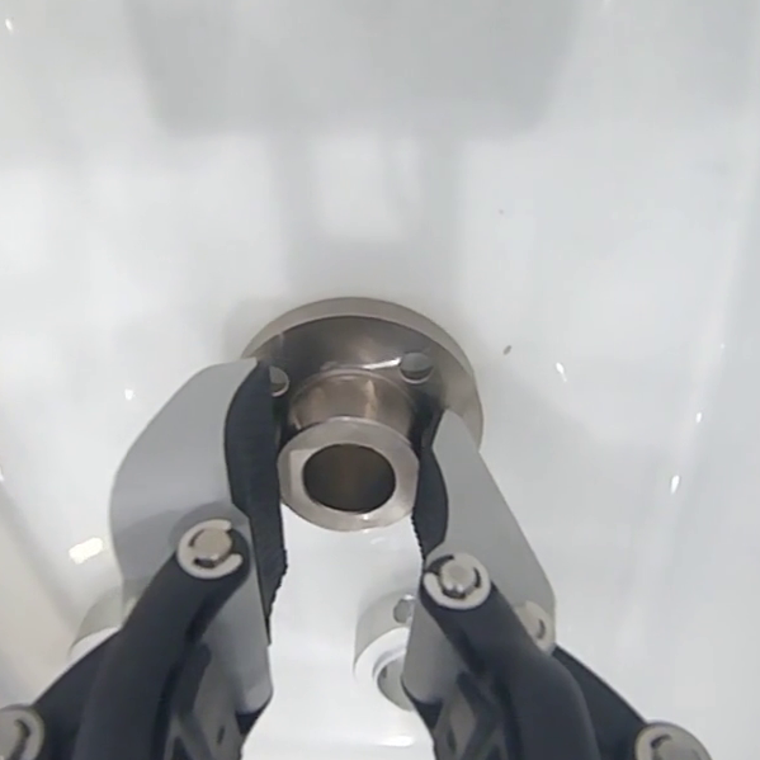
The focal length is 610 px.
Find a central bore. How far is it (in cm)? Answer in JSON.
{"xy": [353, 480], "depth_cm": 12.5}
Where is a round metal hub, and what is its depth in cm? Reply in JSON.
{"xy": [358, 373], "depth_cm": 12.2}
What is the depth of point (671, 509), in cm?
14.3
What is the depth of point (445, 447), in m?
0.115
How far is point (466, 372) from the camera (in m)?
0.121
